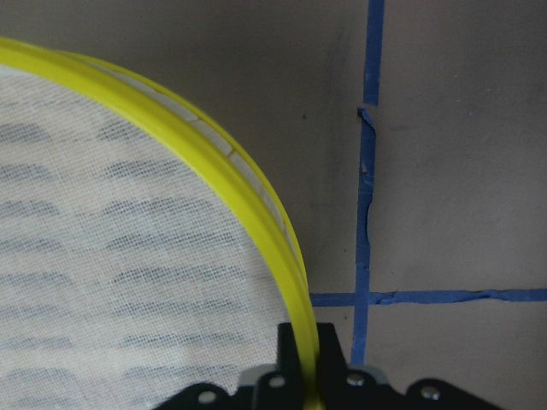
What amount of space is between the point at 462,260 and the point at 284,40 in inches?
7.62

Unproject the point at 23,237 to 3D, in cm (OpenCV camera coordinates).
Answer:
(-11.3, 1.5, 17.8)

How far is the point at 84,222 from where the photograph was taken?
174 millimetres

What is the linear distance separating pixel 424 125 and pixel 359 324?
0.477ft

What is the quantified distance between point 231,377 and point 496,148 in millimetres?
223

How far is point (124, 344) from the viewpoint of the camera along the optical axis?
7.47 inches

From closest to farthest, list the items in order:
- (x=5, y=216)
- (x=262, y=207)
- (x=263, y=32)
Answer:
(x=262, y=207) < (x=5, y=216) < (x=263, y=32)

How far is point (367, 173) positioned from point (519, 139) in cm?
10.5

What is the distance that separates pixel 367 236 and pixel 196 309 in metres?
0.139

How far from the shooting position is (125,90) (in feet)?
0.381

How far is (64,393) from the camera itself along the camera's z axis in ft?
0.635

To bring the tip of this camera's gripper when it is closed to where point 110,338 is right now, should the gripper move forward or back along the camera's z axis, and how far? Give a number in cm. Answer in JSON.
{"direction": "forward", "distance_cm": 3.0}

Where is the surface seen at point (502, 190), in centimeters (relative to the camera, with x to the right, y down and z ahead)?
(15.6, -1.0, 27.3)

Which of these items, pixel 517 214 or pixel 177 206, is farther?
pixel 517 214

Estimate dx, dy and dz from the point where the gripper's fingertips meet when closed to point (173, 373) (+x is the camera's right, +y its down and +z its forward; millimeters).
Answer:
(-60, 23, 29)

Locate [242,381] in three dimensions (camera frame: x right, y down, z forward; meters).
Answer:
(-0.010, 0.053, 0.120)

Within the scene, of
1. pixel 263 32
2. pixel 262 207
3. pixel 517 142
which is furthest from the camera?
pixel 517 142

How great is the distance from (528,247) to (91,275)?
28.3 cm

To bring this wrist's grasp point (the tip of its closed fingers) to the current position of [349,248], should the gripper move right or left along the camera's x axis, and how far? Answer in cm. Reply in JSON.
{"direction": "right", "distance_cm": 3.9}

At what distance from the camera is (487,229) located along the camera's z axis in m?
0.278

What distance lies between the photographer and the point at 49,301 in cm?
18.7

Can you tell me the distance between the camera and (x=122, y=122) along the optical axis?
6.06 inches

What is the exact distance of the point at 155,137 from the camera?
0.390ft

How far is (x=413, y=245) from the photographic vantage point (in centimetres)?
27.8

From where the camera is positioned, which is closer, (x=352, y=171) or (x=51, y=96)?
(x=51, y=96)

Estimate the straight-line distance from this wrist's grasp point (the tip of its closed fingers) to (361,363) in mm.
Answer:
155

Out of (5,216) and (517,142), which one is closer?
(5,216)
